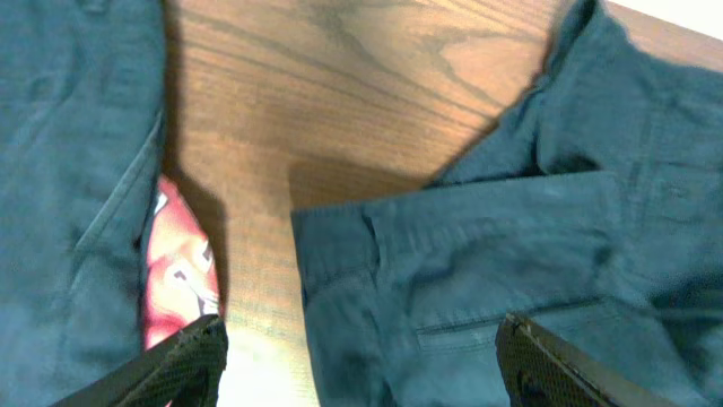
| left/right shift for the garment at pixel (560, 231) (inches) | right by 6.2 |
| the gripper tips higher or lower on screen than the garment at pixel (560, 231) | lower |
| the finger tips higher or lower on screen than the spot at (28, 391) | higher |
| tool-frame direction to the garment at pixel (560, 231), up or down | down |
